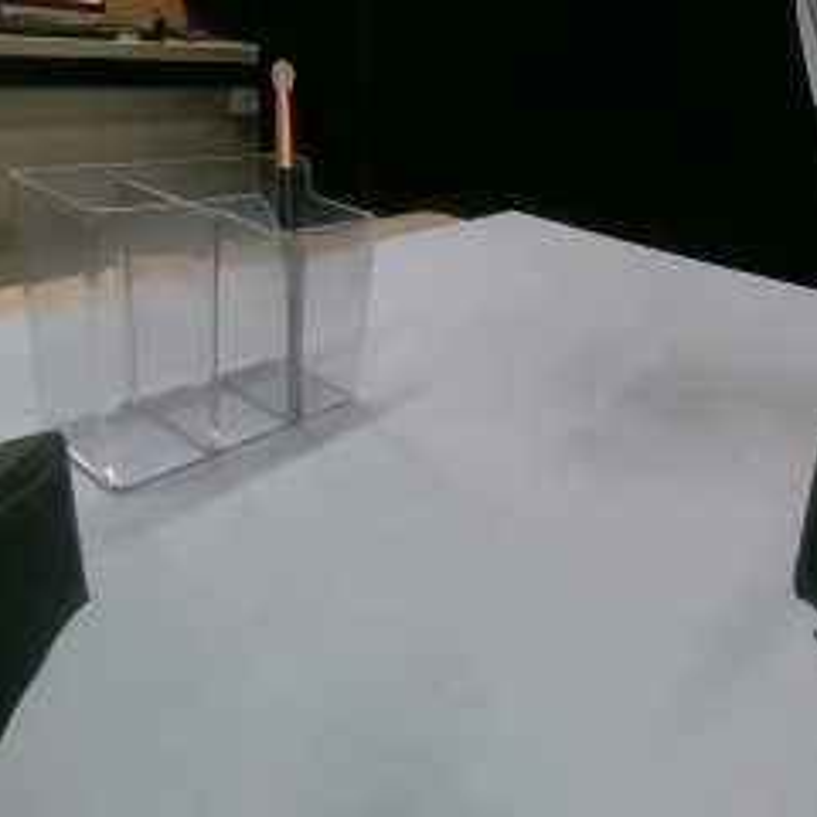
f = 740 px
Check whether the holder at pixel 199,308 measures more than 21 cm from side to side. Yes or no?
no
